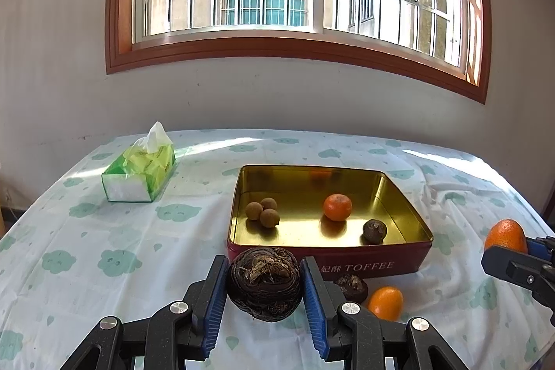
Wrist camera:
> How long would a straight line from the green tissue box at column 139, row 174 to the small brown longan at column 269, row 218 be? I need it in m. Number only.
0.213
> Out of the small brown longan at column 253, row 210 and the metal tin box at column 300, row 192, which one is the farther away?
metal tin box
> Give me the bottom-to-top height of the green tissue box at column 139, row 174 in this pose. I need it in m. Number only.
0.081
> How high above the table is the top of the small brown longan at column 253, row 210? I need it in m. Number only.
0.023
